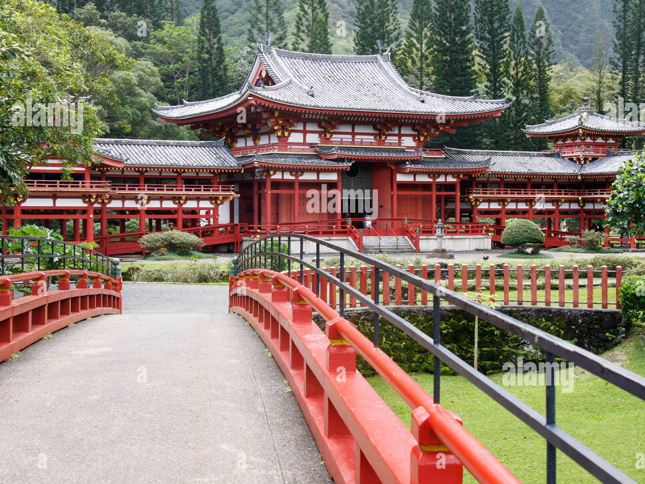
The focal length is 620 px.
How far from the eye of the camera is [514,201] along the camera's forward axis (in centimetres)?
3656

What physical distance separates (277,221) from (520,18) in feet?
99.4

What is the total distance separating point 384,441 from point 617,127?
39.8 meters

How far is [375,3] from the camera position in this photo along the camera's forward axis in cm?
5282

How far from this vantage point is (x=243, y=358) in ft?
24.5

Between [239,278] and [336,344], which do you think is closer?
[336,344]

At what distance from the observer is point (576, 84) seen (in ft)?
213

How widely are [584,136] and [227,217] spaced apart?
22636mm

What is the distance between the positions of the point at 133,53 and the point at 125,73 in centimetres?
1230

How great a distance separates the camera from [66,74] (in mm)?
18133

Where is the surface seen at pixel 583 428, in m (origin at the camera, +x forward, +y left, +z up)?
(8.90, -3.79, -2.71)

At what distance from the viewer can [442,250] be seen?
99.2 ft

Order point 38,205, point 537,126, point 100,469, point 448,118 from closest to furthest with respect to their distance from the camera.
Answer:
point 100,469 → point 38,205 → point 448,118 → point 537,126

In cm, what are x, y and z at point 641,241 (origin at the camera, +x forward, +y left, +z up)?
(3343, -1753, 2)

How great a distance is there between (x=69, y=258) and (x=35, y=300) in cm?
562

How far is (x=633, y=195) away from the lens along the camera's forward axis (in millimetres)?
17518

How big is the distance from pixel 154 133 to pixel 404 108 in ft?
63.2

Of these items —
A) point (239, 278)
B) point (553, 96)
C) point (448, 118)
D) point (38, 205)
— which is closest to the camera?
point (239, 278)

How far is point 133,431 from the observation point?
4812 mm

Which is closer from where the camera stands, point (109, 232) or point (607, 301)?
point (607, 301)

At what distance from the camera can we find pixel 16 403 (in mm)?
5551

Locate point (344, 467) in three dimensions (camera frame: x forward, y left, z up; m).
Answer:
(3.88, -0.14, -1.41)
